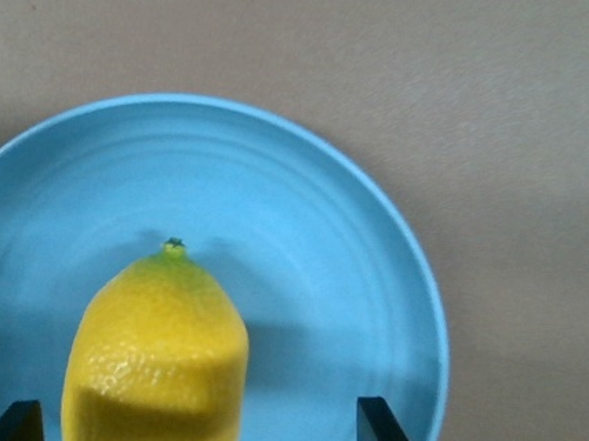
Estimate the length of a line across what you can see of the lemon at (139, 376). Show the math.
Actual size ≈ 5.5 cm
Opposite edges: (66, 368), (243, 389)
Apparent size = sqrt((243 - 66)^2 + (389 - 368)^2) = 178 px
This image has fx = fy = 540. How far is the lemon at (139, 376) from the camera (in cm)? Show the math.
Depth = focal length * actual size / apparent size = 540 * 5.5 / 178 = 16.7 cm
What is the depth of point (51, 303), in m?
0.207
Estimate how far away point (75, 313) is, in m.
0.208
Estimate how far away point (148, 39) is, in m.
0.201
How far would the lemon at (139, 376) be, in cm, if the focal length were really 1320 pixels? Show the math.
Depth = focal length * actual size / apparent size = 1320 * 5.5 / 178 = 40.8 cm
